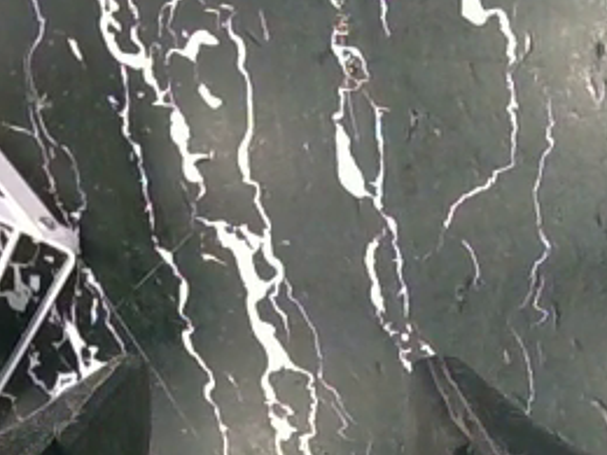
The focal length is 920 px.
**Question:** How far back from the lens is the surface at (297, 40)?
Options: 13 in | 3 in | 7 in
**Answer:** 13 in

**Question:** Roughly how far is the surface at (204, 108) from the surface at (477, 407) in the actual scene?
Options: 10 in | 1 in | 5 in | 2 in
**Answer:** 10 in

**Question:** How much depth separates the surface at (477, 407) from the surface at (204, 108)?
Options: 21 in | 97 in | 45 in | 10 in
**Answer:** 10 in

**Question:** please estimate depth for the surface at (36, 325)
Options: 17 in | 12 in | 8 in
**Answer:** 17 in

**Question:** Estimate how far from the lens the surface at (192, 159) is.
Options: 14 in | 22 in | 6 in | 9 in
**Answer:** 14 in

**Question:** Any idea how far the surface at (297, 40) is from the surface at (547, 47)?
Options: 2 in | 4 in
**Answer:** 4 in

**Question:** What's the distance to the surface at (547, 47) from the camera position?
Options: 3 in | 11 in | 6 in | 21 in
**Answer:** 11 in

